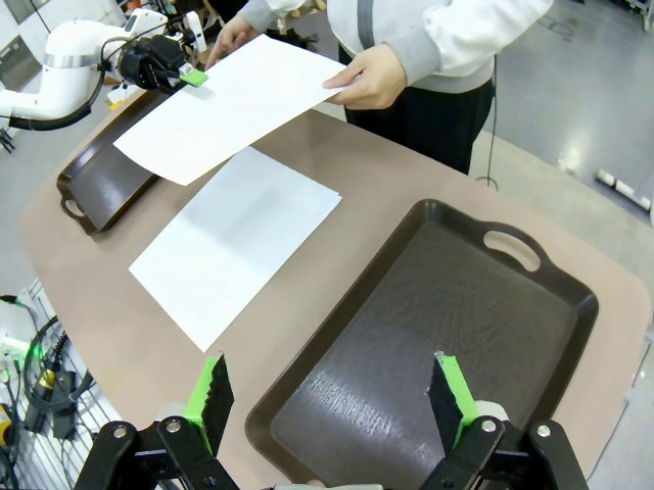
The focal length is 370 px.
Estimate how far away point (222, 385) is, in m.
0.124
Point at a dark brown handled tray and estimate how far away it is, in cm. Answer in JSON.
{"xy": [345, 418], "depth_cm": 39.5}
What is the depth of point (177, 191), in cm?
60.6
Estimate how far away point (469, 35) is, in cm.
40.8
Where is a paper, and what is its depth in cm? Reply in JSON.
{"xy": [237, 232], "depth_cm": 54.2}
